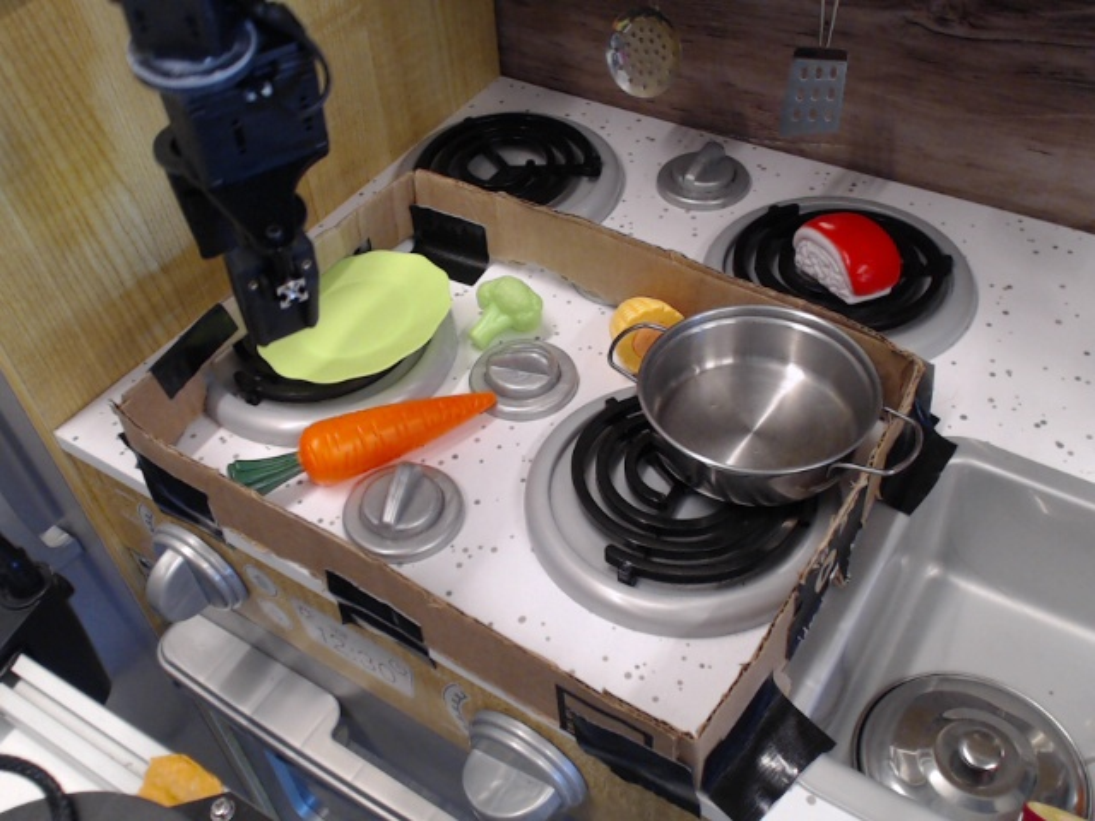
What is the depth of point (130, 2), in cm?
30.5
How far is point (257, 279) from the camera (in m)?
0.355
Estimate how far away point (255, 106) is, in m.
0.339
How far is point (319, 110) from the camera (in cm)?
35.3
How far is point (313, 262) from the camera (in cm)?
36.4
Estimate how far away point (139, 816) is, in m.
0.268
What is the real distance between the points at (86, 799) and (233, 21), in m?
0.228
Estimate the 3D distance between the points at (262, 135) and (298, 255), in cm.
4.1
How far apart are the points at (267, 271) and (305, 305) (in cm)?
3.6
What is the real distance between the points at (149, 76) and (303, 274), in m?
0.081
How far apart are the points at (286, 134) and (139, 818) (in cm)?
21.7
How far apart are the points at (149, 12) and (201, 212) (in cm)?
11.1
